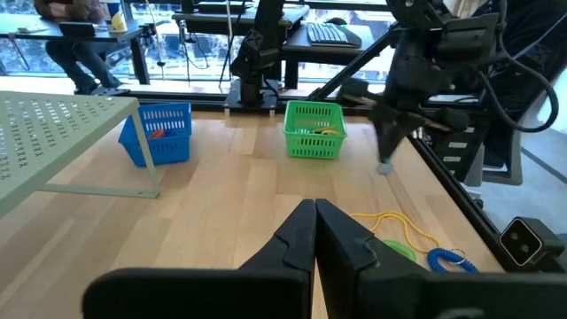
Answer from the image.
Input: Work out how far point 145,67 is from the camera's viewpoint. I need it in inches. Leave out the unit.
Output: 84.0
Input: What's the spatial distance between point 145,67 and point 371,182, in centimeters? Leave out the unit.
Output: 216.8
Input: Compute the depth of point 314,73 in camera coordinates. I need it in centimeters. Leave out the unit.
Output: 268.0
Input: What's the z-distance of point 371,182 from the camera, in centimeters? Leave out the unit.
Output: 48.3
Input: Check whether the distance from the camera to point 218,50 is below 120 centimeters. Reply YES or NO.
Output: NO
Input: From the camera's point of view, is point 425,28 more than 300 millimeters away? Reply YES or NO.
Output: YES
